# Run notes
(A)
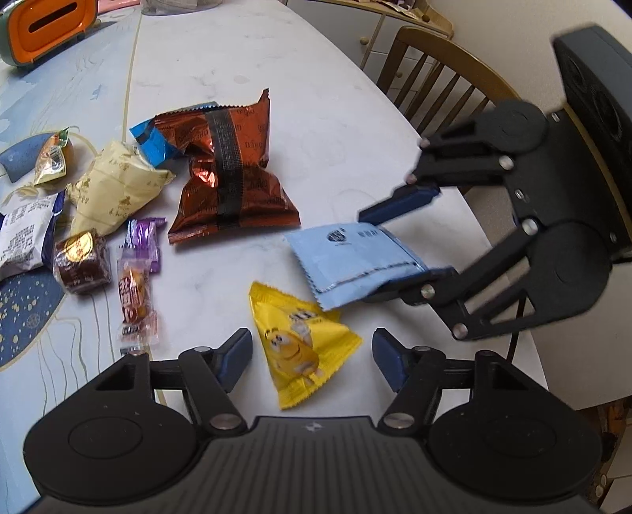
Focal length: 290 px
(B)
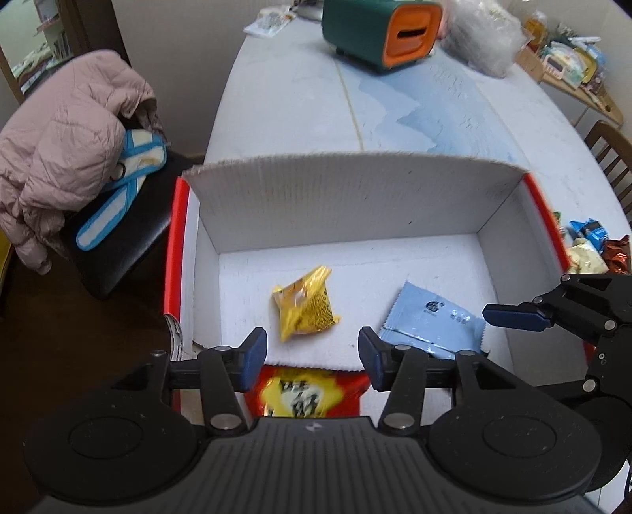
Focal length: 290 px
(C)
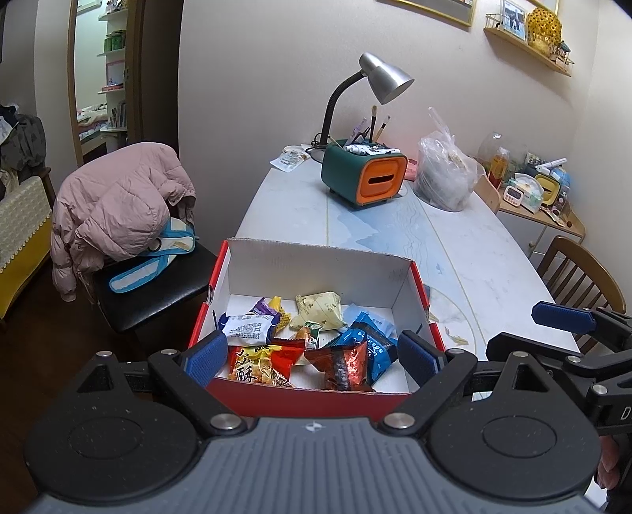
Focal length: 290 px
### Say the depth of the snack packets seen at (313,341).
37.1 cm

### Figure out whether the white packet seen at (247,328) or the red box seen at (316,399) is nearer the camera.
the red box

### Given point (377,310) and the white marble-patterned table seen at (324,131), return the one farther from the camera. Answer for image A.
the white marble-patterned table seen at (324,131)

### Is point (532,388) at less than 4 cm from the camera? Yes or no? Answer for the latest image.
no

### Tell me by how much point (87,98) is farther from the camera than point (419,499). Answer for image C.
234.2 cm

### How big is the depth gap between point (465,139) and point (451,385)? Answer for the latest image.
97.9 cm

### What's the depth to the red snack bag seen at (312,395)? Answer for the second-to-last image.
16.7 cm

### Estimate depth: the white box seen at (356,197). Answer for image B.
22.1 cm

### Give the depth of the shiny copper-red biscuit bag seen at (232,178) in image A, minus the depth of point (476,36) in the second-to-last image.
-26.3 cm

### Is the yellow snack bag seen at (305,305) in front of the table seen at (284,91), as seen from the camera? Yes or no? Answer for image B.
yes

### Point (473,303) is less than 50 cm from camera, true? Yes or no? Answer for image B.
yes

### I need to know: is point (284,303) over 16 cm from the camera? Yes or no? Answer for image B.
yes

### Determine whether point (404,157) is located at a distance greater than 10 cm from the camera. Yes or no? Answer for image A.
yes

